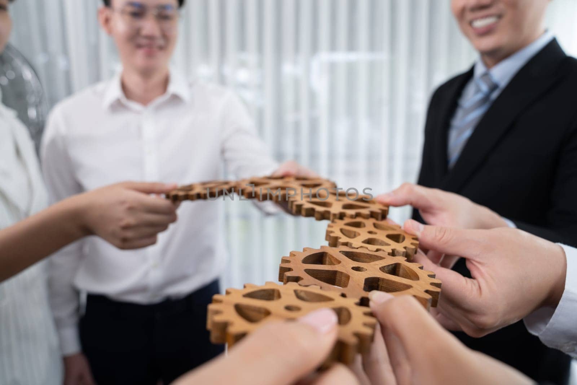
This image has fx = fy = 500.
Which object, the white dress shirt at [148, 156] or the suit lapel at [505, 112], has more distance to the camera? The white dress shirt.
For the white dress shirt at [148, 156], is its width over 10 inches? Yes.
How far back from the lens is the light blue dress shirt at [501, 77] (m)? 0.873 meters.
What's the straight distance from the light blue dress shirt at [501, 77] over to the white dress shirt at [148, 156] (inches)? 27.0 inches.
